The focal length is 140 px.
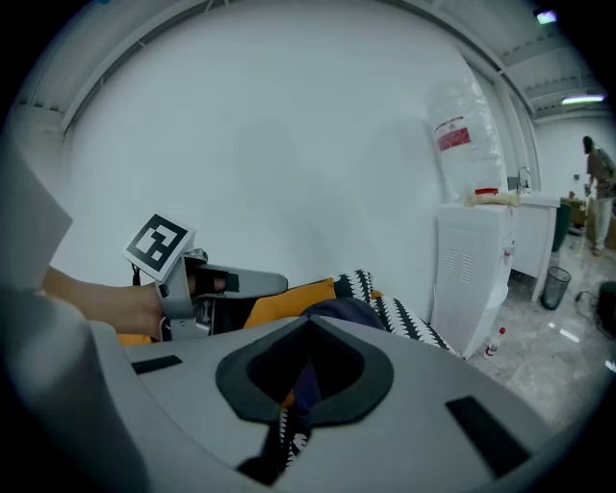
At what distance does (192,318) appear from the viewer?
0.377 feet

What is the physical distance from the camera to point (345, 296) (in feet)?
1.72

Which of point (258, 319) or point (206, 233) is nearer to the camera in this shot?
point (258, 319)

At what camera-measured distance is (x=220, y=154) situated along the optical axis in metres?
0.46

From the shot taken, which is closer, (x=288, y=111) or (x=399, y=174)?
(x=288, y=111)

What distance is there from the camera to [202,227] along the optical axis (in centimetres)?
50.8

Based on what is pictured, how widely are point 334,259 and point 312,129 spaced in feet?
1.69

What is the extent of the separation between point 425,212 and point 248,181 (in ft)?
2.54

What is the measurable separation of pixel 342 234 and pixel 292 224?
19.6 centimetres

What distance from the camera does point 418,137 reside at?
1.606 feet

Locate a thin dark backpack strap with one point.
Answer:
[309, 377]

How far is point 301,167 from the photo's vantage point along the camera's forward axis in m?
0.49

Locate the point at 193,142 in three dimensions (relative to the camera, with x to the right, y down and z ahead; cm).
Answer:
(-47.4, -41.8, 43.0)

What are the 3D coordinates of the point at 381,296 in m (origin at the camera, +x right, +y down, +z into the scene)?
(0.294, 0.209, 0.543)

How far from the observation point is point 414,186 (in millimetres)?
538

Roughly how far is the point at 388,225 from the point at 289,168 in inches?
17.93

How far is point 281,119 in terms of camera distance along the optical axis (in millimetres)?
447

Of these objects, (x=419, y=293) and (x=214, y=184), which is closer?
(x=214, y=184)
